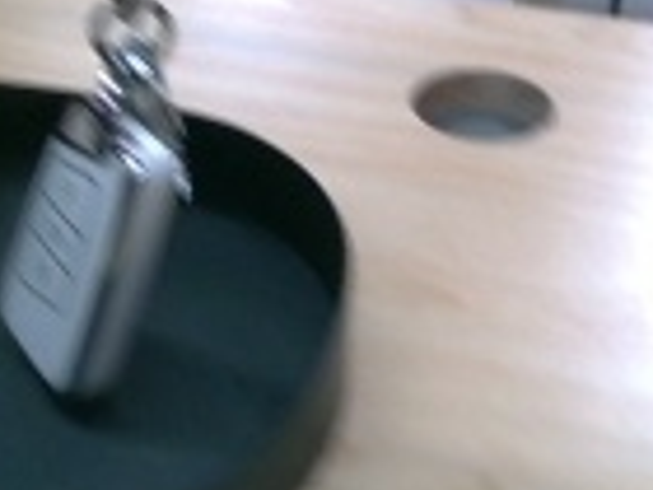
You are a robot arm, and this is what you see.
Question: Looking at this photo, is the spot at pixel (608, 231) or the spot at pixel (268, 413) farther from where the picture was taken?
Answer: spot at pixel (608, 231)

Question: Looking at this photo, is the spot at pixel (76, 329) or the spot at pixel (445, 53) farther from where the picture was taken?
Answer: spot at pixel (445, 53)

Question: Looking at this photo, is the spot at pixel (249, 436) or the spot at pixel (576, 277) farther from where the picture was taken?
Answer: spot at pixel (576, 277)

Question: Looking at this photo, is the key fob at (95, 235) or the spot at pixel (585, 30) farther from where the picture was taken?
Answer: spot at pixel (585, 30)

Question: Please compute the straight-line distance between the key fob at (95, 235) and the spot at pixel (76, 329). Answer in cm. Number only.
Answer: 2.4

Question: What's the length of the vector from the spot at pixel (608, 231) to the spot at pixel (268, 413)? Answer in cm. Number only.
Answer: 12.2

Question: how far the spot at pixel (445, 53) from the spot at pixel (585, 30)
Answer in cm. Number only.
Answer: 6.2

